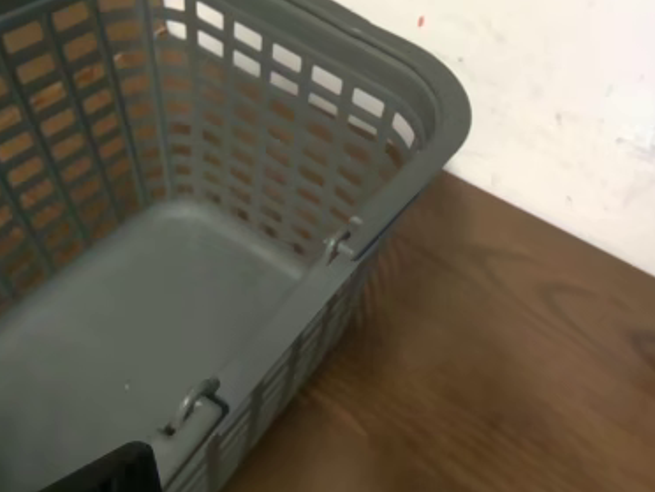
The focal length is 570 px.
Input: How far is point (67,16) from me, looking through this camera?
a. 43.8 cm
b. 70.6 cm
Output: a. 43.8 cm
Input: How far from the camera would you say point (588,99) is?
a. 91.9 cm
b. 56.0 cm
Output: b. 56.0 cm
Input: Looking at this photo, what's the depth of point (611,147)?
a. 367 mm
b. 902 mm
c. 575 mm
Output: c. 575 mm
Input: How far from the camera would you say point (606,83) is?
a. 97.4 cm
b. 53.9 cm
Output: b. 53.9 cm
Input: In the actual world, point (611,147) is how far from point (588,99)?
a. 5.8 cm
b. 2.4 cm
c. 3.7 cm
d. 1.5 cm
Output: a. 5.8 cm
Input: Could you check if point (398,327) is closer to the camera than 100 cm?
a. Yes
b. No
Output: a. Yes
